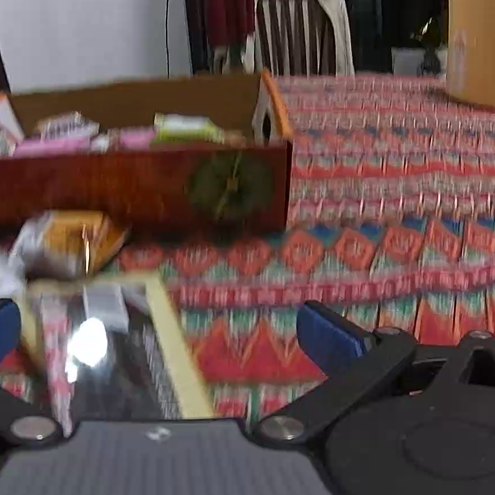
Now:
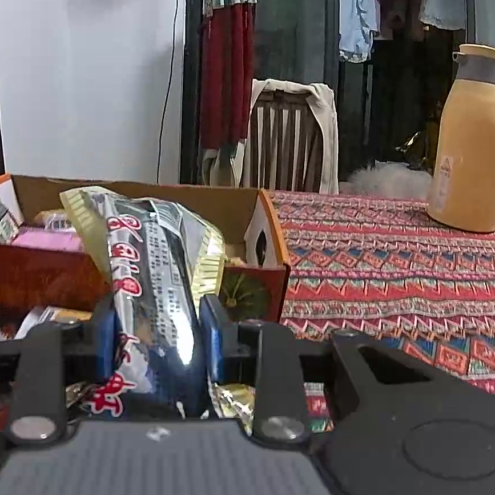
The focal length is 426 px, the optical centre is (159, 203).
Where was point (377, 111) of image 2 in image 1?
[387, 0]
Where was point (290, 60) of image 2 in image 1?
out of view
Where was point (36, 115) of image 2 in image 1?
[38, 39]
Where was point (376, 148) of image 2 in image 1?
[391, 36]
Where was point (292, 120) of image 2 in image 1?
[299, 10]
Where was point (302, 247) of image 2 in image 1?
[315, 129]
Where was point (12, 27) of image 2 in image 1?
out of view
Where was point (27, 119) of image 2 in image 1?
[28, 45]
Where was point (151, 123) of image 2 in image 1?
[156, 30]
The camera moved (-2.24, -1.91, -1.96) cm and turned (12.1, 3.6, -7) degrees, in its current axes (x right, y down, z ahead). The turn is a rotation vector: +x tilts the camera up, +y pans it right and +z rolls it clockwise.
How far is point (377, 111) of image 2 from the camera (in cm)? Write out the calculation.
Same point in image 1: (387, 0)
Lens distortion: too large to triangulate
Depth: about 332.6 cm
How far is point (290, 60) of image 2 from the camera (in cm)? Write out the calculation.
Same point in image 1: out of view, so can't triangulate
Depth: about 205.1 cm
